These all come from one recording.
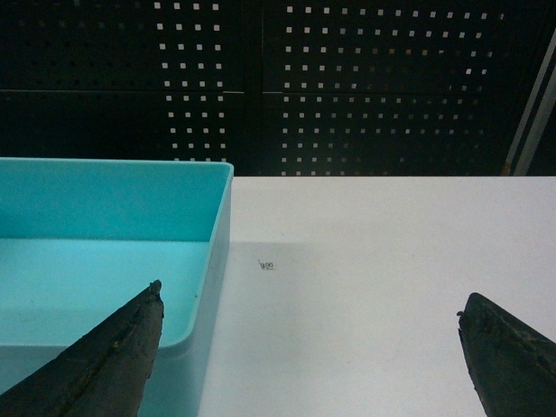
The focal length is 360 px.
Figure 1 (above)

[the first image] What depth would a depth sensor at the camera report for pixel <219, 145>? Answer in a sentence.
It's about 83 cm away.

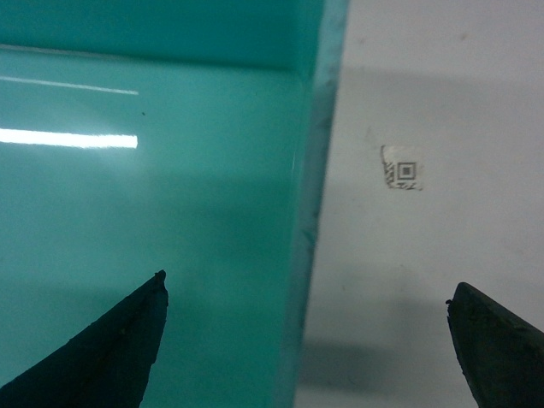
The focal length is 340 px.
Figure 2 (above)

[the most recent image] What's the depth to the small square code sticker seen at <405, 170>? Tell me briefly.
Somewhere near 15 cm.

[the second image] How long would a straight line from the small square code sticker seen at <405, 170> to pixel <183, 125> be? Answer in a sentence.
It's about 10 cm.

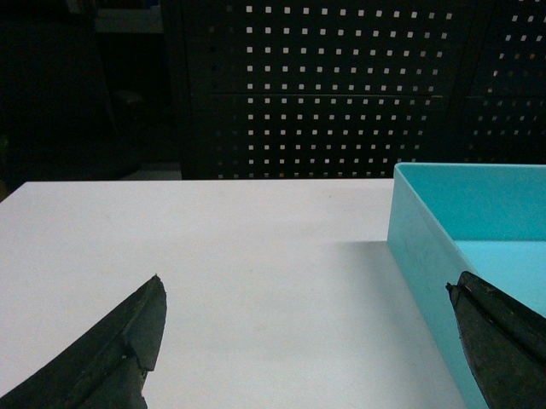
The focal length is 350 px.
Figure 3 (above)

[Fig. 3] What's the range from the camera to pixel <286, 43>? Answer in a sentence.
I'd say 69 cm.

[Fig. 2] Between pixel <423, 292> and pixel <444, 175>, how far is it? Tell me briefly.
Roughly 5 cm in a straight line.

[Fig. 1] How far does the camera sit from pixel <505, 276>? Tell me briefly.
Around 41 cm.

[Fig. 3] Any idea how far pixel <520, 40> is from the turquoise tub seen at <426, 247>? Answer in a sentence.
They're about 68 cm apart.

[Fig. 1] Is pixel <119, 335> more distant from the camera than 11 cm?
No

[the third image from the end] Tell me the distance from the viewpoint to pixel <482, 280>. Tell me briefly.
Close to 40 cm.

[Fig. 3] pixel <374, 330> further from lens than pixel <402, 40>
No

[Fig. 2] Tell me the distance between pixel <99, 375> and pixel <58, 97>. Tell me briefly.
Around 14 cm.

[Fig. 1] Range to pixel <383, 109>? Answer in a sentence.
The depth is 79 cm.

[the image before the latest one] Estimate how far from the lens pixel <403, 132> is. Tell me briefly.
Roughly 15 cm.

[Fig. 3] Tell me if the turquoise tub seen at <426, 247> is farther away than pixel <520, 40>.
No

